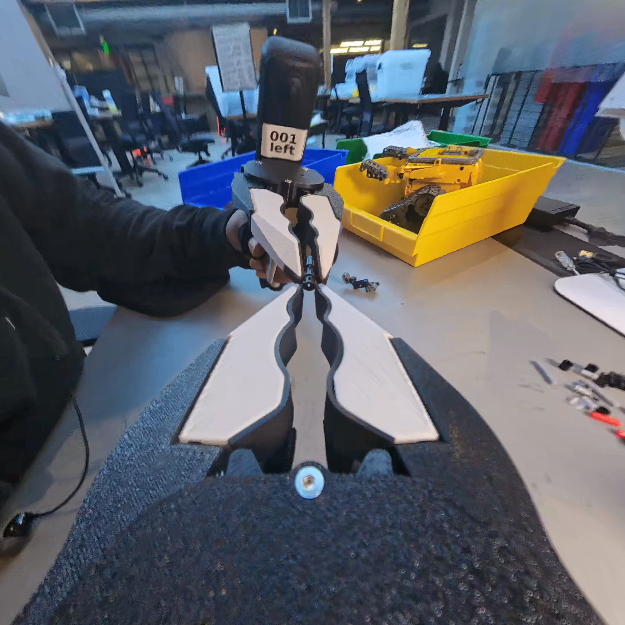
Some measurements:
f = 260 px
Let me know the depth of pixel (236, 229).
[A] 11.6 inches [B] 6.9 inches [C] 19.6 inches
A
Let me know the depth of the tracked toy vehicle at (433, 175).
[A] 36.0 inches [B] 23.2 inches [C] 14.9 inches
C
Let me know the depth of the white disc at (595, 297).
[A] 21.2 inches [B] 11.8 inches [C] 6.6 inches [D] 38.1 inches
B
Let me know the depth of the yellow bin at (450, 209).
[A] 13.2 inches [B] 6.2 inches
A
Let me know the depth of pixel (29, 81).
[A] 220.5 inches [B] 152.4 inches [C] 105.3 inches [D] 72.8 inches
D
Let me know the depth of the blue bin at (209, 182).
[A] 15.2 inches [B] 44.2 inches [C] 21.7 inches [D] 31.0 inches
C
